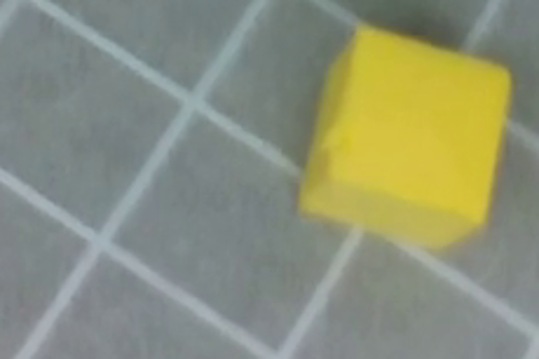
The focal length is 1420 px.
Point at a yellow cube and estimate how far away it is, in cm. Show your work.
Position in the image: (411, 134)
Edges: (318, 117), (497, 162)
Apparent size = √((497 − 318)² + (162 − 117)²) = 185 px
Physical size ≈ 4.1 cm
Distance from the camera = focal length × physical size ÷ apparent size = 1420 × 4.1 ÷ 185 = 31.5 cm
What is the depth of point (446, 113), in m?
0.310
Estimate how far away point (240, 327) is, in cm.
32.5
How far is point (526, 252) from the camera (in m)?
0.342
